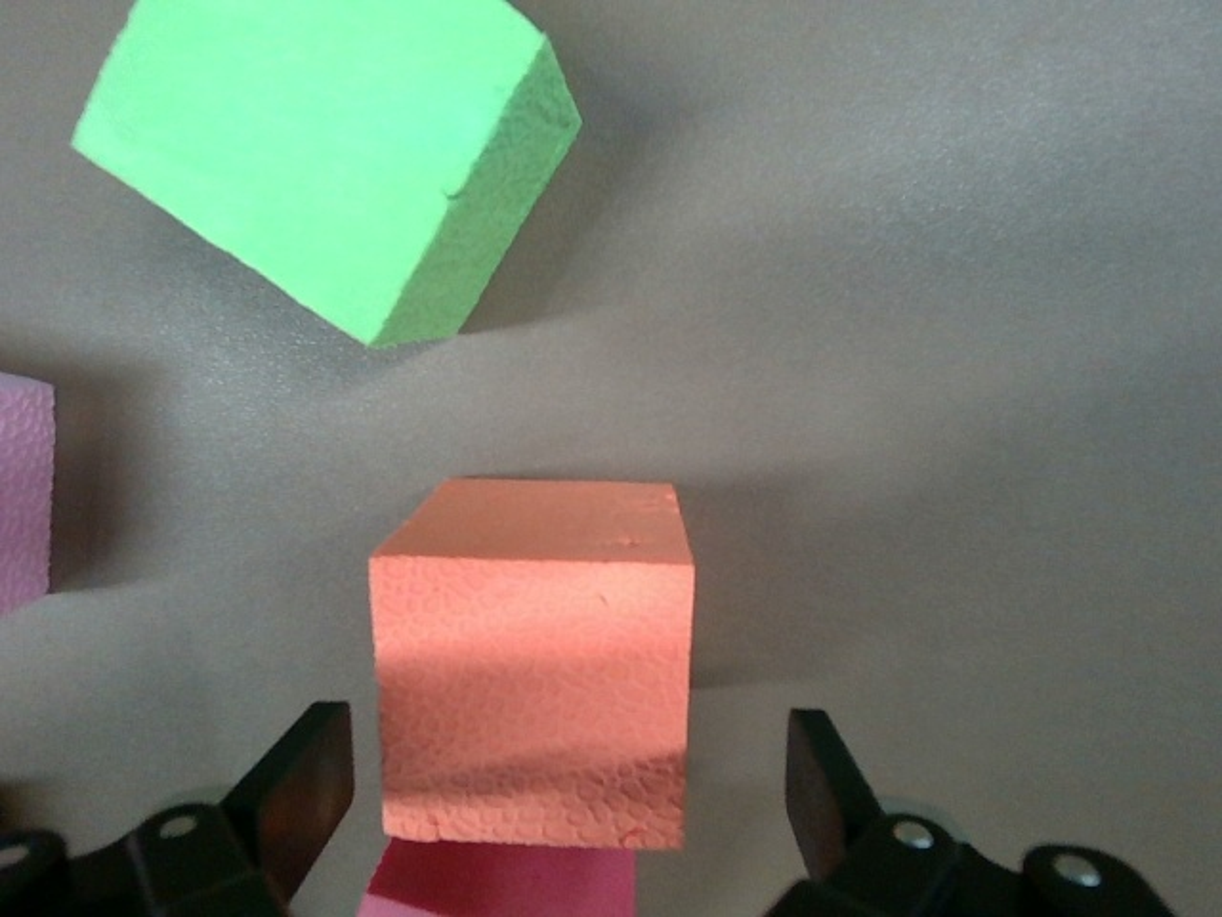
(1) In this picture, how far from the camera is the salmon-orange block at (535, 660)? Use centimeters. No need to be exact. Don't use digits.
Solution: Fourteen centimetres
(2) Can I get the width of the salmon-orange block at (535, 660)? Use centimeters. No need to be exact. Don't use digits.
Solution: Six centimetres
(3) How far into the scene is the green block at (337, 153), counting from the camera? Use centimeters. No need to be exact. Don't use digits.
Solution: Twelve centimetres
